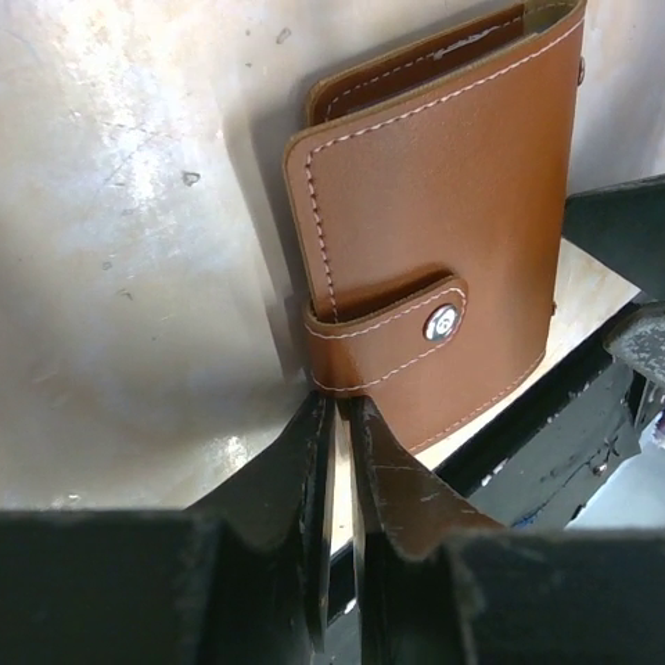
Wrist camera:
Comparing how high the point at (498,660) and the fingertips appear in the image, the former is lower.
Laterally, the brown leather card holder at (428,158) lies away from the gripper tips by 1.7 cm to the right.
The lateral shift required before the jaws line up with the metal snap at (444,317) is 2.4 cm to the right.
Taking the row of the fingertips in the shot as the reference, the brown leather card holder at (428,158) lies above it.
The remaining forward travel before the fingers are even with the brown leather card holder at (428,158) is 1.7 cm.
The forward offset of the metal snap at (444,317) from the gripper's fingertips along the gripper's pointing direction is 1.0 cm.
